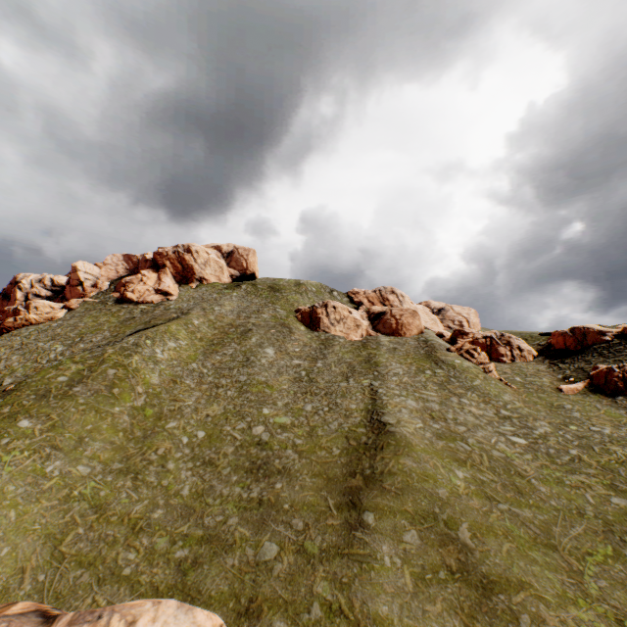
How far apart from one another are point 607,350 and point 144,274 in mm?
87843

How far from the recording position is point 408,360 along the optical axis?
45500 mm

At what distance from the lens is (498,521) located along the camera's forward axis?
66.5ft

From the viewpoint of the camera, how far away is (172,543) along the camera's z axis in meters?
20.3

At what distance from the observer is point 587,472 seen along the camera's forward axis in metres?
24.8

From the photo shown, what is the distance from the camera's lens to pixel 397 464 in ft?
80.6

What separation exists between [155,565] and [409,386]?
2931 cm

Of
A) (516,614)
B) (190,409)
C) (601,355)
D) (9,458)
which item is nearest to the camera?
(516,614)

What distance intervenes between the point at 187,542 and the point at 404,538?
13815 mm

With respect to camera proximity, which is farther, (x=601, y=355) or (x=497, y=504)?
(x=601, y=355)

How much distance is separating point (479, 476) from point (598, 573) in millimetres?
7831

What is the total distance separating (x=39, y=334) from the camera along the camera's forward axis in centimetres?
5453

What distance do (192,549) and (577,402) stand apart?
41753mm

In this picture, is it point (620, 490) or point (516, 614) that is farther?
point (620, 490)

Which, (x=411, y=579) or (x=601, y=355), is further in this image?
(x=601, y=355)

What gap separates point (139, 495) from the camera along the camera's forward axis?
24.0 meters

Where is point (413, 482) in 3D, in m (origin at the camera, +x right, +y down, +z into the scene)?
(7.34, 12.35, 22.91)

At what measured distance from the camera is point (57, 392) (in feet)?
105

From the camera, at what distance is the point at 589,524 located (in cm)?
2012

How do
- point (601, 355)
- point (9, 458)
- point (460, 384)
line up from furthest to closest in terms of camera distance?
point (601, 355) → point (460, 384) → point (9, 458)

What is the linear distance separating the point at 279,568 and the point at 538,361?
50.3 meters

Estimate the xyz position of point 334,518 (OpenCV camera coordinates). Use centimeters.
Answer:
(140, 1367, 2088)

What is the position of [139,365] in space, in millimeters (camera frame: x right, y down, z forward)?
(-21459, 6468, 38688)
